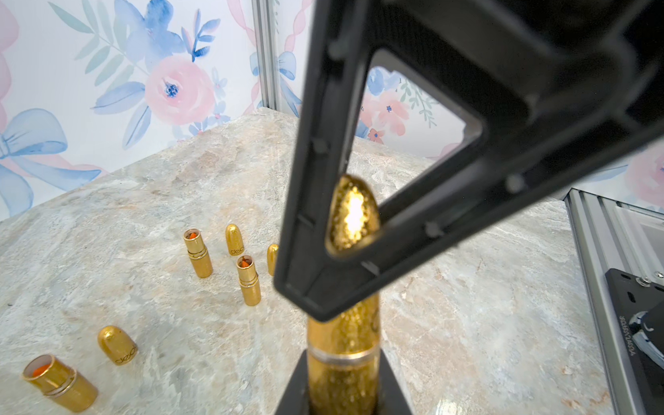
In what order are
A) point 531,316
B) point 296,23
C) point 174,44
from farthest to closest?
1. point 296,23
2. point 174,44
3. point 531,316

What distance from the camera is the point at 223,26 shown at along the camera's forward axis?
1.931 ft

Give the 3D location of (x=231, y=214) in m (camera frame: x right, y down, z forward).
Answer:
(-0.147, 0.010, 0.404)

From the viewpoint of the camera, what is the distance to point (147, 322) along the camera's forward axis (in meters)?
0.281

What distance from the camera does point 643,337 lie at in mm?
262

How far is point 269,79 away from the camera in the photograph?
696 mm

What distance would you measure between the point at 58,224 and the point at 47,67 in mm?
205

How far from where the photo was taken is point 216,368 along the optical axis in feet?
0.824

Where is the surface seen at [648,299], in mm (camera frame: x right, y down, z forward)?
(369, 100, 297)

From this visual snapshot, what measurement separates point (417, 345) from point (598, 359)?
0.620 feet

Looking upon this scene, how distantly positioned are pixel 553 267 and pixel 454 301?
0.548 feet

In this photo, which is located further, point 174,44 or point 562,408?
point 174,44

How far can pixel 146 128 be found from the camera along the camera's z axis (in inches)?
20.51

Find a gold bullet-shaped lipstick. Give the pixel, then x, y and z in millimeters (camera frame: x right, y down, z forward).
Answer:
(343, 381), at (3, 40, 66)

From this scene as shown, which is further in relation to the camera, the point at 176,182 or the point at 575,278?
the point at 176,182

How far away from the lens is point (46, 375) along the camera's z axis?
0.647 ft

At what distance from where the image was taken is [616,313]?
0.293 metres

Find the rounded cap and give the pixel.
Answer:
(353, 214)

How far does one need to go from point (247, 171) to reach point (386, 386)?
1.515ft
